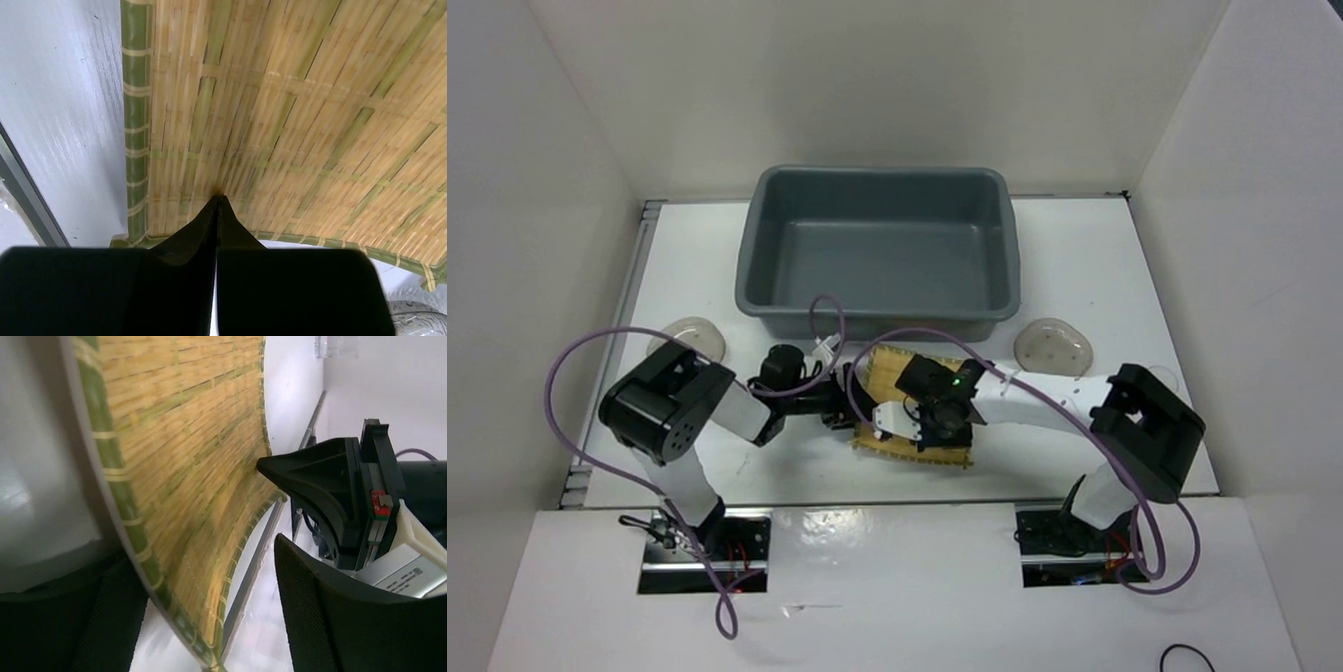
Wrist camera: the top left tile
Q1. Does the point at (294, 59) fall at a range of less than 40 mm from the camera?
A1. nope

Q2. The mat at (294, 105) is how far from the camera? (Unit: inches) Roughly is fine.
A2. 5 in

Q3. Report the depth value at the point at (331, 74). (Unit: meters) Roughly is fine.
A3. 0.11 m

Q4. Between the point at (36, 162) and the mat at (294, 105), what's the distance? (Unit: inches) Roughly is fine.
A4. 5 in

